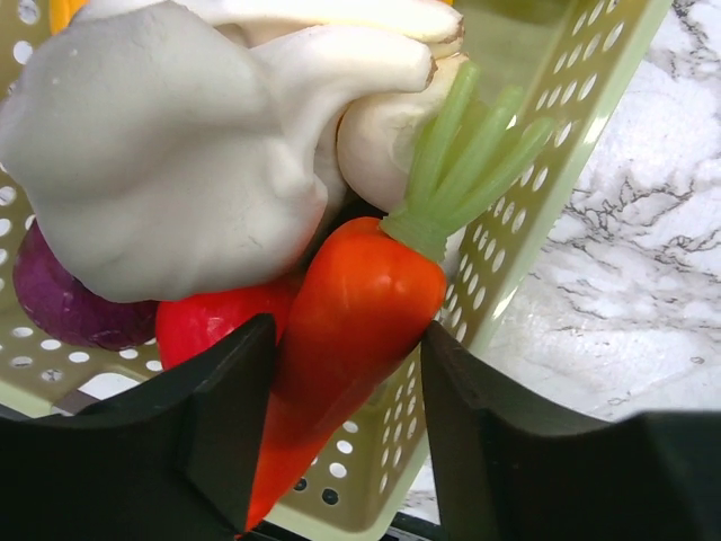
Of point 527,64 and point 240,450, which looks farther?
point 527,64

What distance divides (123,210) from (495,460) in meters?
0.089

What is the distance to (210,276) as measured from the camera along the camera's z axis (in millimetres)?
120

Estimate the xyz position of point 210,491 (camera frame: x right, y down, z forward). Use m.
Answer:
(-0.031, 0.043, 0.087)

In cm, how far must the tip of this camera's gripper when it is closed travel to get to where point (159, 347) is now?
8.5

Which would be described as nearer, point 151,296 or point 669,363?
point 151,296

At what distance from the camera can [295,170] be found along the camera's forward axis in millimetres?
113

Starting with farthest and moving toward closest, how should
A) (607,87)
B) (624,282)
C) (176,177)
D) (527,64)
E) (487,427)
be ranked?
1. (624,282)
2. (527,64)
3. (607,87)
4. (176,177)
5. (487,427)

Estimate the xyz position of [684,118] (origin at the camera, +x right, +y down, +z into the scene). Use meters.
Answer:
(0.142, -0.069, 0.193)

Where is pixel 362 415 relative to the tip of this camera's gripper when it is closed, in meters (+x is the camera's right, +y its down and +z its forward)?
(0.006, 0.058, 0.093)

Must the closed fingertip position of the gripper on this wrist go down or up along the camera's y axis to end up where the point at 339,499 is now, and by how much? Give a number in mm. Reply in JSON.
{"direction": "down", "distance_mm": 76}

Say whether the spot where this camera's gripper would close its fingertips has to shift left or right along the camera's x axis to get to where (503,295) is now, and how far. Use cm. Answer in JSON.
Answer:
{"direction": "right", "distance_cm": 5.1}

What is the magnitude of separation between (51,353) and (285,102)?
17.3 centimetres

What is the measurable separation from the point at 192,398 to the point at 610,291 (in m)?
0.205

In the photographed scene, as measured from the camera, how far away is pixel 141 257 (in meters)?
0.105

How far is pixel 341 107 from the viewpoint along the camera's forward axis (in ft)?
0.380

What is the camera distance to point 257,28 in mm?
112

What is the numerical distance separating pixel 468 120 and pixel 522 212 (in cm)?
4.3

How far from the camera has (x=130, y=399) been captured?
78mm

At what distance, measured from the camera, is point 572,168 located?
0.127m

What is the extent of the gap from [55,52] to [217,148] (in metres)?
0.033

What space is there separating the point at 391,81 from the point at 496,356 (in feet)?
0.548

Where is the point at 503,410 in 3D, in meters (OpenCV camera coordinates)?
(0.023, 0.023, 0.074)

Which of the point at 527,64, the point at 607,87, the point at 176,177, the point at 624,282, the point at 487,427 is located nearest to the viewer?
the point at 487,427

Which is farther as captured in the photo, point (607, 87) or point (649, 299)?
point (649, 299)

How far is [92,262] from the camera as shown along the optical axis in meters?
0.102

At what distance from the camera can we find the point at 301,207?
0.396 feet
